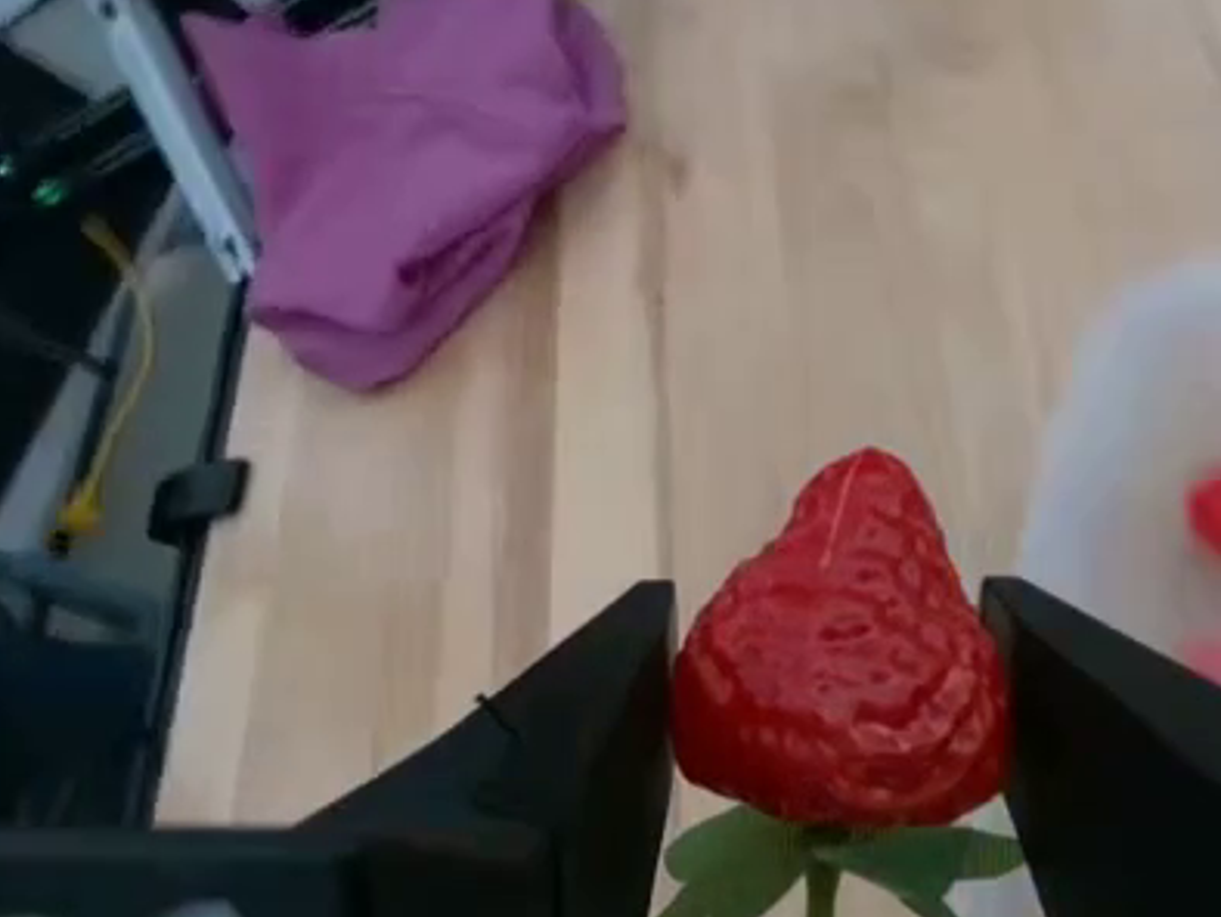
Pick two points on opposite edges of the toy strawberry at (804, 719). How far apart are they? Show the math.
True size: about 2.9 cm
Opposite edges: (673, 706), (1006, 740)
Size in pixels = sqrt((1006 - 673)^2 + (740 - 706)^2) = 335 px
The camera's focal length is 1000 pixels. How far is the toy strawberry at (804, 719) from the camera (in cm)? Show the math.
Depth = focal length * true size / size in pixels = 1000 * 2.9 / 335 = 8.7 cm
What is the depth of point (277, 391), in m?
0.452
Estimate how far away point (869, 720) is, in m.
0.081
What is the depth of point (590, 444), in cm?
35.1
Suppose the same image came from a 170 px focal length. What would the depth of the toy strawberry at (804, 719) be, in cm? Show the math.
Depth = focal length * true size / size in pixels = 170 * 2.9 / 335 = 1.5 cm
